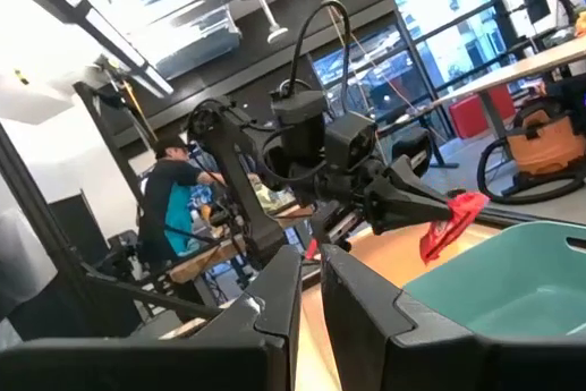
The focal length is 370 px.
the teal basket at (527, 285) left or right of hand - right
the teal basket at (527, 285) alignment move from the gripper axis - right: 26.2 cm / down: 17.5 cm
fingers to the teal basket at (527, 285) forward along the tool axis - 25.4 cm
